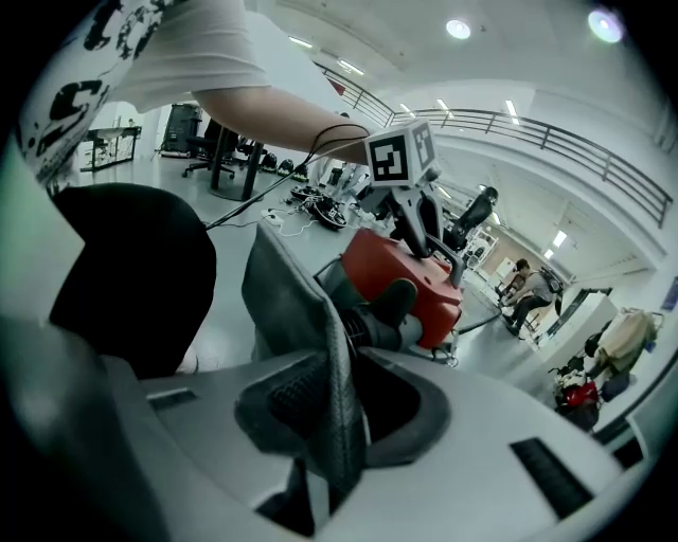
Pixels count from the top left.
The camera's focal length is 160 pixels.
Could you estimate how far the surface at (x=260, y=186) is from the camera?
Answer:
I'd estimate 71.4 in.
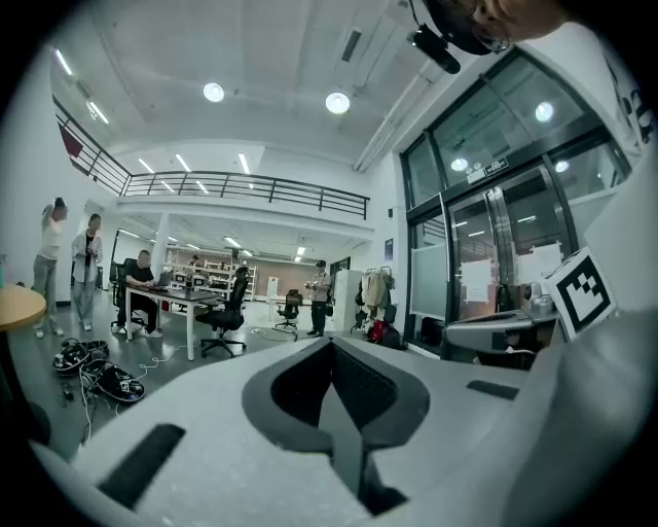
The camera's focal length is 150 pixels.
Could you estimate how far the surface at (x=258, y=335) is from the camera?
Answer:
I'd estimate 106.8 in.
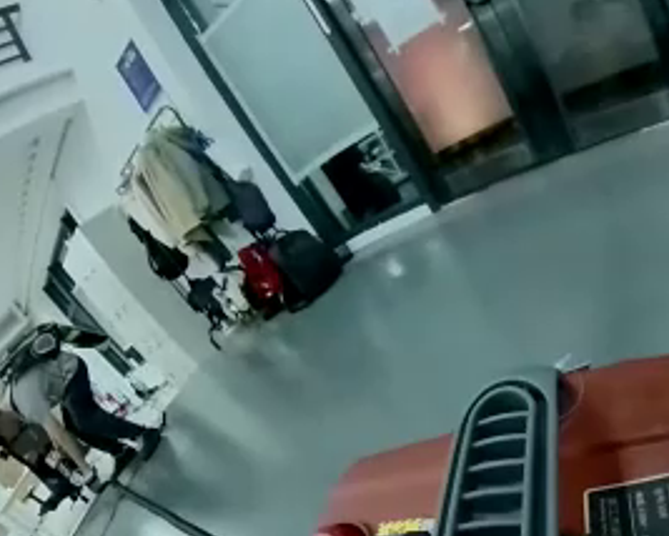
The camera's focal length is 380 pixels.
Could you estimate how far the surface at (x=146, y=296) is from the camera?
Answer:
I'd estimate 139.8 in.
